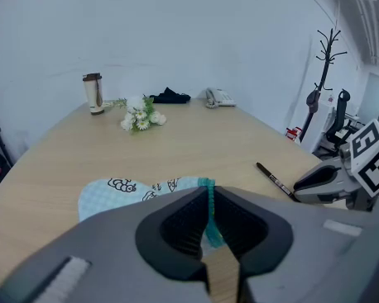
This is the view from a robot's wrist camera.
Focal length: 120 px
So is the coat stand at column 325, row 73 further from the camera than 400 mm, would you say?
yep

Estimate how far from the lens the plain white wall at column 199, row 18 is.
Looks like 532 mm.

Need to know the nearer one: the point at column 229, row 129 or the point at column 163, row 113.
The point at column 229, row 129, by the look of it.

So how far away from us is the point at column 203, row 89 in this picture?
Somewhere near 839 mm.

